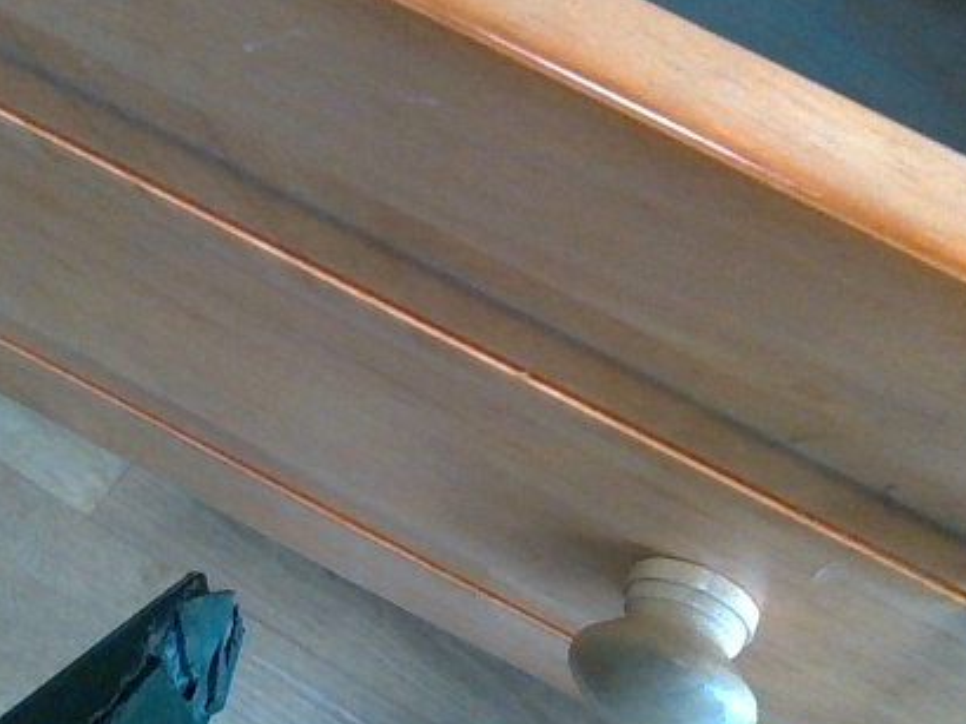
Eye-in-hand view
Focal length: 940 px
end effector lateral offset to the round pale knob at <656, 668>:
10 mm right
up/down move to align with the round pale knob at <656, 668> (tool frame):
15 mm down
